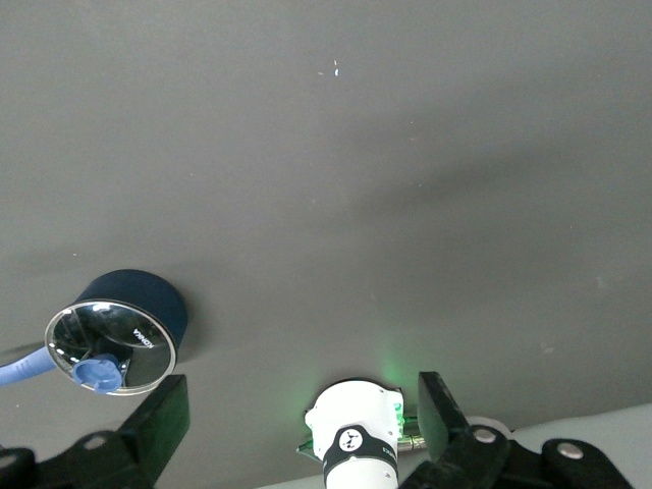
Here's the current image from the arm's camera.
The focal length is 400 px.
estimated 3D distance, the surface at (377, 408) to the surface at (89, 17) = 68 cm
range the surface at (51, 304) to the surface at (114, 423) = 27 cm
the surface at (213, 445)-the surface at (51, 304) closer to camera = the surface at (51, 304)
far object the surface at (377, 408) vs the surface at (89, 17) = the surface at (377, 408)
